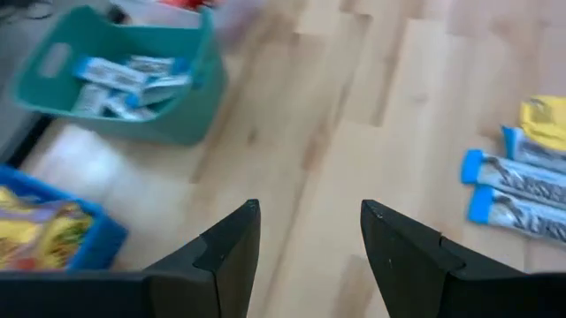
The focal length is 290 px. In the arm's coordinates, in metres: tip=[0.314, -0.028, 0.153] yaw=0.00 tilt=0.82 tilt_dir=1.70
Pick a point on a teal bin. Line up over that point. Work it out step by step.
Teal bin: at (83, 35)
Going straight down, the gripper lands at: (323, 262)
Error right in the image ≈ -0.272 m
Error up in the image ≈ 0.262 m
Image right, in the arm's axes = (cos(yaw), sin(yaw)) = (cos(0.00), sin(0.00)) = (1.000, 0.000)
Image up, in the arm's axes = (-sin(yaw), cos(yaw)) = (0.000, 1.000)
Move = error right × image right + error up × image up = -0.272 × (1.000, 0.000) + 0.262 × (0.000, 1.000) = (-0.272, 0.262) m
Goal = tip + move = (0.314, -0.028) + (-0.272, 0.262) = (0.042, 0.234) m
Distance to move = √((-0.272)² + 0.262²) = 0.378 m
Lined up to begin with (within 0.02 m)? 0.378 ≥ 0.02, so no
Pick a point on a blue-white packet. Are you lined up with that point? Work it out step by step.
Blue-white packet: at (529, 181)
Going straight down, the gripper lands at: (323, 262)
Error right in the image ≈ 0.175 m
Error up in the image ≈ 0.057 m
Image right, in the arm's axes = (cos(yaw), sin(yaw)) = (cos(0.00), sin(0.00)) = (1.000, 0.000)
Image up, in the arm's axes = (-sin(yaw), cos(yaw)) = (0.000, 1.000)
Move = error right × image right + error up × image up = 0.175 × (1.000, 0.000) + 0.057 × (0.000, 1.000) = (0.175, 0.057) m
Goal = tip + move = (0.314, -0.028) + (0.175, 0.057) = (0.489, 0.029) m
Distance to move = √(0.175² + 0.057²) = 0.184 m
Lined up (within 0.02 m)? 0.184 ≥ 0.02, so no
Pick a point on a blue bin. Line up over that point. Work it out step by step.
Blue bin: at (107, 233)
Going straight down, the gripper lands at: (323, 262)
Error right in the image ≈ -0.192 m
Error up in the image ≈ 0.025 m
Image right, in the arm's axes = (cos(yaw), sin(yaw)) = (cos(0.00), sin(0.00)) = (1.000, 0.000)
Image up, in the arm's axes = (-sin(yaw), cos(yaw)) = (0.000, 1.000)
Move = error right × image right + error up × image up = -0.192 × (1.000, 0.000) + 0.025 × (0.000, 1.000) = (-0.192, 0.025) m
Goal = tip + move = (0.314, -0.028) + (-0.192, 0.025) = (0.122, -0.003) m
Distance to move = √((-0.192)² + 0.025²) = 0.194 m
Lined up to begin with (within 0.02 m)? 0.194 ≥ 0.02, so no
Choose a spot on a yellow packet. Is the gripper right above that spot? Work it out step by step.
Yellow packet: at (543, 109)
Going straight down, the gripper lands at: (323, 262)
Error right in the image ≈ 0.211 m
Error up in the image ≈ 0.127 m
Image right, in the arm's axes = (cos(yaw), sin(yaw)) = (cos(0.00), sin(0.00)) = (1.000, 0.000)
Image up, in the arm's axes = (-sin(yaw), cos(yaw)) = (0.000, 1.000)
Move = error right × image right + error up × image up = 0.211 × (1.000, 0.000) + 0.127 × (0.000, 1.000) = (0.211, 0.127) m
Goal = tip + move = (0.314, -0.028) + (0.211, 0.127) = (0.525, 0.099) m
Distance to move = √(0.211² + 0.127²) = 0.246 m
Lined up (within 0.02 m)? 0.246 ≥ 0.02, so no
